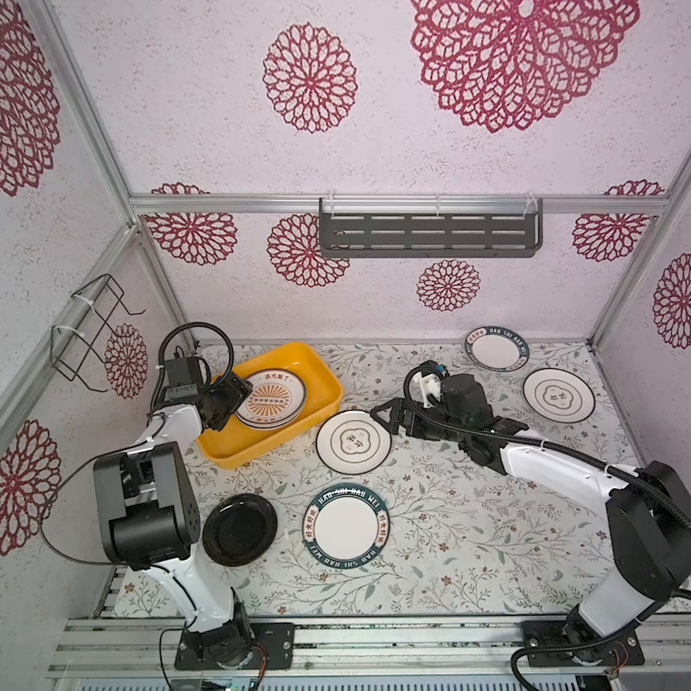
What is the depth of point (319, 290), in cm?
116.6
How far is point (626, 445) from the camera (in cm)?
103.0
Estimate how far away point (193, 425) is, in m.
0.69
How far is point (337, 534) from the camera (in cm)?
88.1
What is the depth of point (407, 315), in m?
1.23
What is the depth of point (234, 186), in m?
0.94
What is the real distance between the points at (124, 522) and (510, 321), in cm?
108.5
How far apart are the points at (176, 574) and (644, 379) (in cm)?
112.6
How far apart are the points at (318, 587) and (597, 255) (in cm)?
101.8
